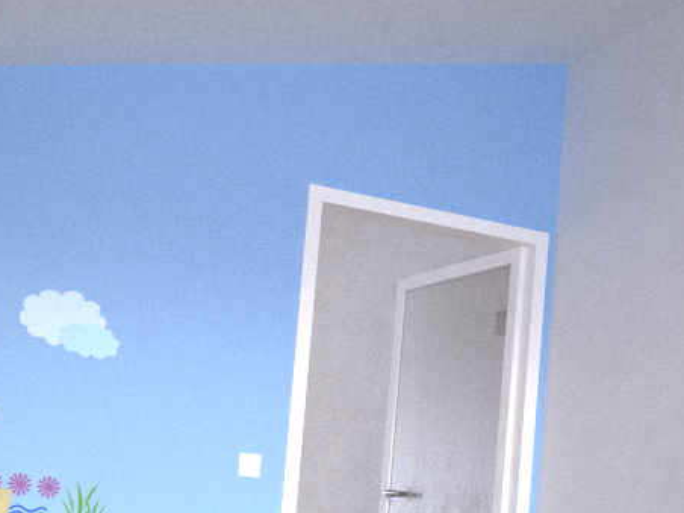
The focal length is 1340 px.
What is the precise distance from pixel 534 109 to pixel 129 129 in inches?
65.6

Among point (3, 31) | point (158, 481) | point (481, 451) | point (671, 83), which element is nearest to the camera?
point (3, 31)

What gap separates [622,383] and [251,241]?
1.42m

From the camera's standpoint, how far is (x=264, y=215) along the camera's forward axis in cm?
486

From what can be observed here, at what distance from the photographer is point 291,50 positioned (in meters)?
4.84

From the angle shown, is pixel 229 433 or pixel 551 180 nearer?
pixel 229 433

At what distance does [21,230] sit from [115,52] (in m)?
0.67

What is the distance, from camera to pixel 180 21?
436 centimetres

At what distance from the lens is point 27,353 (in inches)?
174

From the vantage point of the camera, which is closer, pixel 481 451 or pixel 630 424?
pixel 630 424

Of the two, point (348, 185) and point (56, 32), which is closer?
point (56, 32)

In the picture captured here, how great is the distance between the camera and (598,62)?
5.34 m

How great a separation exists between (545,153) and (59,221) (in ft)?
6.50

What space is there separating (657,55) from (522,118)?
0.61 m

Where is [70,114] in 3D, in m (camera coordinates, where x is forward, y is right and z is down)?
(4.62, -0.92, -0.47)

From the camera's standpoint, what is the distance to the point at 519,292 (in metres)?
5.34

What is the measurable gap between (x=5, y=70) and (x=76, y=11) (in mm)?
541

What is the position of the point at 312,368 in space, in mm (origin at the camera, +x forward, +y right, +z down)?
(7360, -162, 613)

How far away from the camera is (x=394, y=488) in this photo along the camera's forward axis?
587 centimetres

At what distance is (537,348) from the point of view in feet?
17.2

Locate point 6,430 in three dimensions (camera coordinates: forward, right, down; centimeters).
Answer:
(433, -110, 56)

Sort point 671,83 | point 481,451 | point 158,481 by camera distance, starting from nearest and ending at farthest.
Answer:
point 158,481
point 671,83
point 481,451

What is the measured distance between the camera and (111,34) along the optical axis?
14.4 ft
